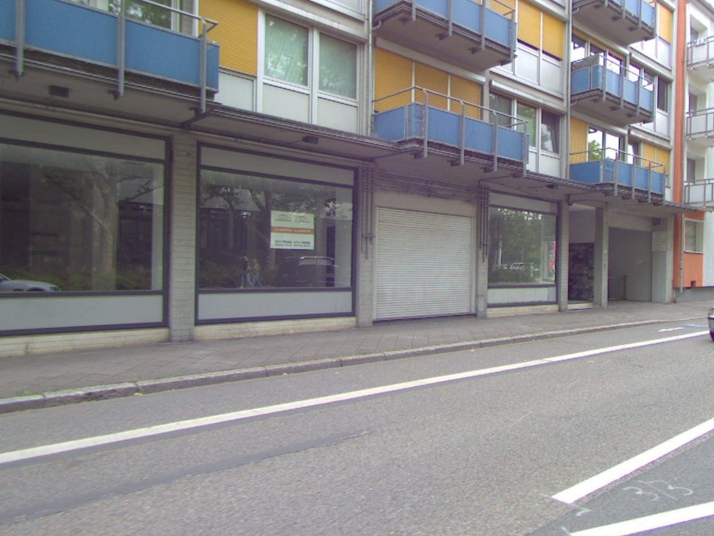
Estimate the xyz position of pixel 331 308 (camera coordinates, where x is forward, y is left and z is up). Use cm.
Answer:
(1150, 53, -83)

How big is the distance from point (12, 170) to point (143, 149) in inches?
262

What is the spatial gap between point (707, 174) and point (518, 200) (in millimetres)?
14281

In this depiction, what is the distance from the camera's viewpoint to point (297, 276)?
549 inches

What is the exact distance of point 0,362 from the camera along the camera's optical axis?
7.60 metres

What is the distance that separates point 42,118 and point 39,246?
1334 cm

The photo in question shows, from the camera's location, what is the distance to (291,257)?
14214 millimetres

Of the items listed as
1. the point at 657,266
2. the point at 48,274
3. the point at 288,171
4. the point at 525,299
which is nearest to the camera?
the point at 288,171

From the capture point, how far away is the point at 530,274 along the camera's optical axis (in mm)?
17359

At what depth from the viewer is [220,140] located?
32.2 ft

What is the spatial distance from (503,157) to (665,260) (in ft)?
42.9

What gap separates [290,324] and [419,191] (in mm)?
4547

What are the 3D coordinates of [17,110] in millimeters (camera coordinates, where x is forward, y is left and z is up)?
(7986, 4873, 2172)

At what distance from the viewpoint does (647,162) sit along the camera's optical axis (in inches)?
818

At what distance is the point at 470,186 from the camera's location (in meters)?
14.1

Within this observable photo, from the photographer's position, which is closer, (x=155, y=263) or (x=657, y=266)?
(x=155, y=263)

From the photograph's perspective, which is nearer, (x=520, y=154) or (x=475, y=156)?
(x=475, y=156)

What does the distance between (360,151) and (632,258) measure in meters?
16.3

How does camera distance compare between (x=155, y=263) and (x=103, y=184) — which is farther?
(x=103, y=184)

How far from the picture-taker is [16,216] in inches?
783

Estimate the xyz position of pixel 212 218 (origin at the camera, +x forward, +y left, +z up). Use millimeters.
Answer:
(17500, 4583, 1512)

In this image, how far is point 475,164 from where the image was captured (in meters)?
12.5

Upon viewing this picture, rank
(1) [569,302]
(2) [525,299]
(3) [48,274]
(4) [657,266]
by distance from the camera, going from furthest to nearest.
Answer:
(4) [657,266]
(3) [48,274]
(1) [569,302]
(2) [525,299]
